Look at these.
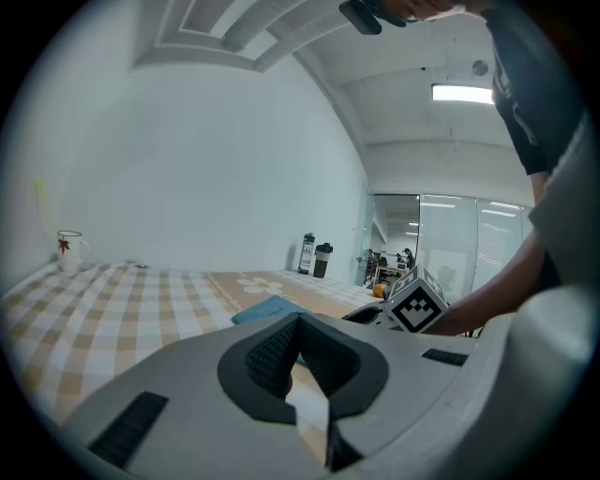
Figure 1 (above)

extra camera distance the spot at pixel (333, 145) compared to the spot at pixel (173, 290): 92.6 centimetres.
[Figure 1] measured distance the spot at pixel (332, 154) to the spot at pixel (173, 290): 145.9 centimetres.
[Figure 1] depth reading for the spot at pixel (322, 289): 61.1 centimetres.
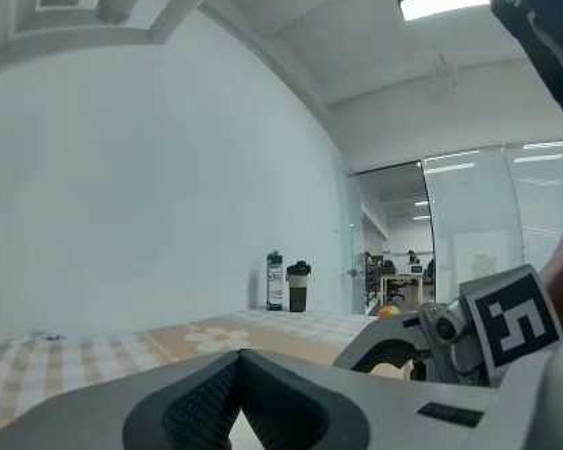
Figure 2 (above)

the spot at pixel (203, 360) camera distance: 8.3 centimetres.
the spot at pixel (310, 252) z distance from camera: 142.9 centimetres.
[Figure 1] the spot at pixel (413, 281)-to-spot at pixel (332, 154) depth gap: 105.0 centimetres.
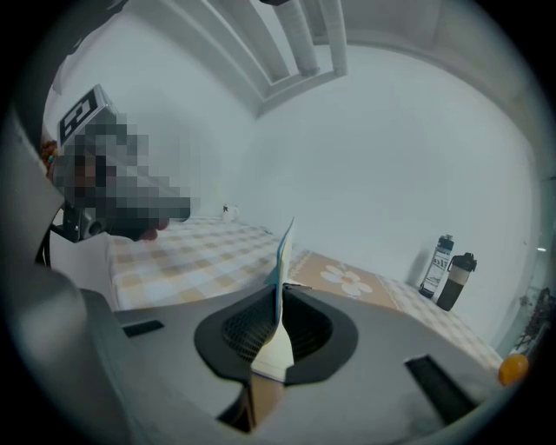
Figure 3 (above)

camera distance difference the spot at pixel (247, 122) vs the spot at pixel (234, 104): 13.1 centimetres.
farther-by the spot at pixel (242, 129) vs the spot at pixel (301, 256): 21.0 centimetres.
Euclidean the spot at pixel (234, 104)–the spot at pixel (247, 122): 14.6 centimetres.
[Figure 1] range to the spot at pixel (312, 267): 92.9 centimetres.
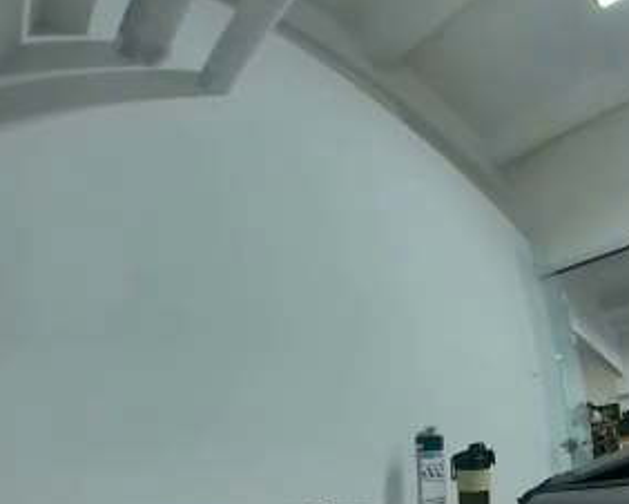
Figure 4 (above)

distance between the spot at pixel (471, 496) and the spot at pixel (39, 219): 103.6 centimetres.
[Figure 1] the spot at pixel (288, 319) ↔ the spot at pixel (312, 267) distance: 84.9 centimetres.
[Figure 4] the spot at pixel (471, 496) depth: 57.1 centimetres.
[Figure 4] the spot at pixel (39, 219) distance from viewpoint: 51.5 centimetres.
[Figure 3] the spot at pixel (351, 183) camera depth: 53.2 centimetres.
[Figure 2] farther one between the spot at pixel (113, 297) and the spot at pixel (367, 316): The spot at pixel (367, 316).
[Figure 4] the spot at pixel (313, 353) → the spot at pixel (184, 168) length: 50.6 centimetres.
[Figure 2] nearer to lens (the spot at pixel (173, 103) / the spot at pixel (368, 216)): The spot at pixel (173, 103).
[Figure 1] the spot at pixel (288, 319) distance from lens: 9.6 centimetres.
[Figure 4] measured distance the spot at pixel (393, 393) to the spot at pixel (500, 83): 258.0 centimetres.
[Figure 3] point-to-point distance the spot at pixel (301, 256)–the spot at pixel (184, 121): 74.2 centimetres.
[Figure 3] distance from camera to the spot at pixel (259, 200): 71.6 centimetres.
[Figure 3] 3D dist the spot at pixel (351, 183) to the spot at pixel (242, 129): 69.4 centimetres.
